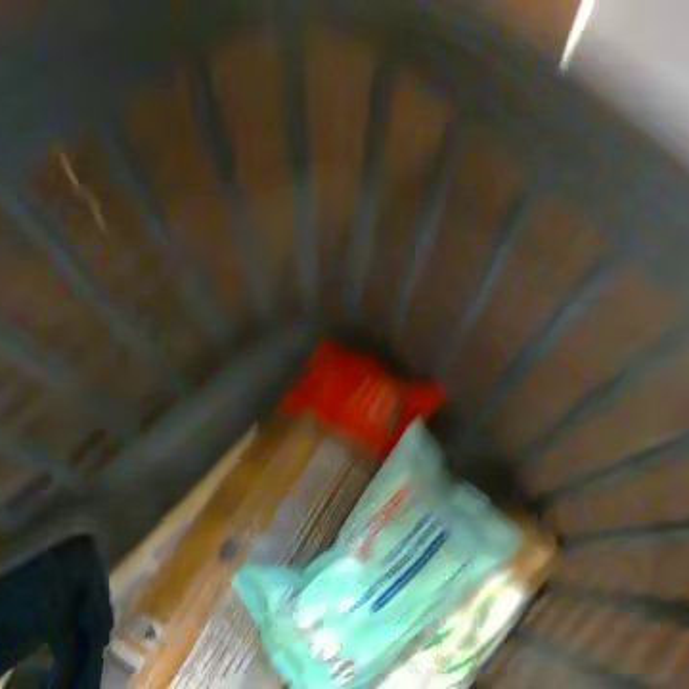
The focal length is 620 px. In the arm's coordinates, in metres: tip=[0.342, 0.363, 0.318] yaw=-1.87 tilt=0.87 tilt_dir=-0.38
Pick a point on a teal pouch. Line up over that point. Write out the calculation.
Teal pouch: pixel (358, 598)
Going straight down, the gripper lands at: (365, 600)
Error right in the image: about -0.003 m
Error up in the image: about 0.001 m
Image right, in the arm's axes = (cos(yaw), sin(yaw)) = (cos(-1.87), sin(-1.87)) = (-0.295, -0.956)
Image up, in the arm's axes = (-sin(yaw), cos(yaw)) = (0.956, -0.295)
Move = error right * image right + error up * image up = -0.003 * (-0.295, -0.956) + 0.001 * (0.956, -0.295) = (0.002, 0.003) m
Goal = tip + move = (0.342, 0.363) + (0.002, 0.003) = (0.344, 0.366) m
Distance to move = sqrt(0.002^2 + 0.003^2) = 0.004 m
Lined up to begin with (within 0.02 m)? 0.004 < 0.02, so yes
